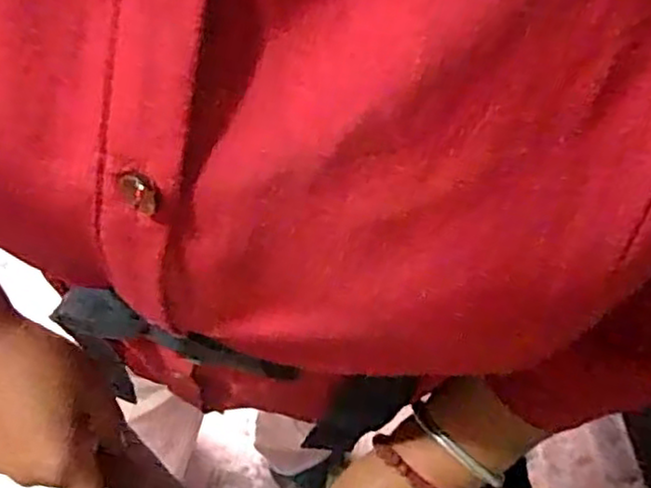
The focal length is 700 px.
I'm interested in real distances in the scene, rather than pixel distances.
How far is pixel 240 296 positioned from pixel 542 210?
8.8 centimetres

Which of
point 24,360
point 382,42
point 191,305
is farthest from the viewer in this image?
point 24,360

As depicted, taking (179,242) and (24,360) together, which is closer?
(179,242)

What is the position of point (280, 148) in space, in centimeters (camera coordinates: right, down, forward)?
(-1.2, -2.2, 17.3)

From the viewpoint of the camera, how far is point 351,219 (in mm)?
182

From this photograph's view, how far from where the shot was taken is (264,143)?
0.570 ft

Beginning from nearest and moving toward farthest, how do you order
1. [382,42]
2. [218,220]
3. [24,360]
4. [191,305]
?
[382,42] → [218,220] → [191,305] → [24,360]

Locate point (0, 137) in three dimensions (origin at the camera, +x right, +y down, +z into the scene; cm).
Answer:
(-8.9, -2.9, 18.4)

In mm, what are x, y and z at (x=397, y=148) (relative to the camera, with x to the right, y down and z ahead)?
(15, -21, 168)

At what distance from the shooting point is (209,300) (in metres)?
0.222

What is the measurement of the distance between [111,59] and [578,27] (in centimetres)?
10.0

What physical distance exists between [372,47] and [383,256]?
5.5 cm

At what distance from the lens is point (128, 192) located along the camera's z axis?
0.184 metres

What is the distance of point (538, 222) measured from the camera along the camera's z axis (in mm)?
181

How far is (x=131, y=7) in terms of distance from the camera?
6.22 inches

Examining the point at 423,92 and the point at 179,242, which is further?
the point at 179,242

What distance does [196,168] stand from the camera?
0.179 metres

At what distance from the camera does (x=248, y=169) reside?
6.98 inches

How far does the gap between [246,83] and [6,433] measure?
273 mm

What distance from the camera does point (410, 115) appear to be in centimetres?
16.3

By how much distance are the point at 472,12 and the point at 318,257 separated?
0.237 ft

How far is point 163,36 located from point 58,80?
0.111ft

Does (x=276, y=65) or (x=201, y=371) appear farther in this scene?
(x=201, y=371)
